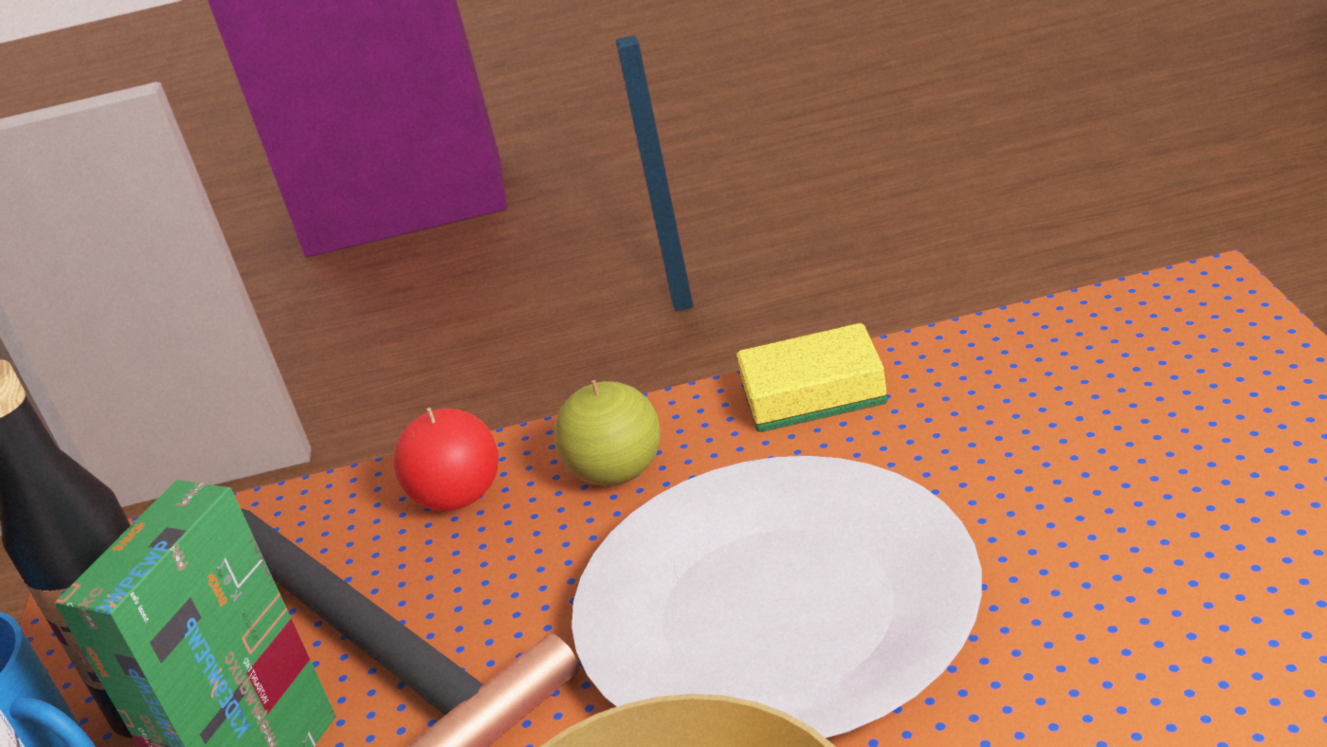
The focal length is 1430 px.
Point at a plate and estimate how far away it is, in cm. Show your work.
Location: (781, 592)
Edge pixels: (590, 561), (975, 619)
Apparent size = sqrt((975 - 590)^2 + (619 - 561)^2) = 389 px
True size ≈ 22.3 cm
Depth = focal length * true size / apparent size = 1430 * 22.3 / 389 = 82.0 cm
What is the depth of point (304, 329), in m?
2.93
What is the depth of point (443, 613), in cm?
84.7
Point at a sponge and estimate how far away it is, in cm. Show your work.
Location: (811, 377)
Edge pixels: (745, 392), (880, 361)
Apparent size = sqrt((880 - 745)^2 + (392 - 361)^2) = 139 px
True size ≈ 8.9 cm
Depth = focal length * true size / apparent size = 1430 * 8.9 / 139 = 91.6 cm
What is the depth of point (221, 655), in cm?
70.4
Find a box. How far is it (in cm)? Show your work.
Location: (195, 630)
Edge pixels: (99, 680), (280, 597)
Apparent size = sqrt((280 - 99)^2 + (680 - 597)^2) = 199 px
True size ≈ 9.7 cm
Depth = focal length * true size / apparent size = 1430 * 9.7 / 199 = 69.7 cm
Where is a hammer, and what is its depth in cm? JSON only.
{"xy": [415, 657], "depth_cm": 78.4}
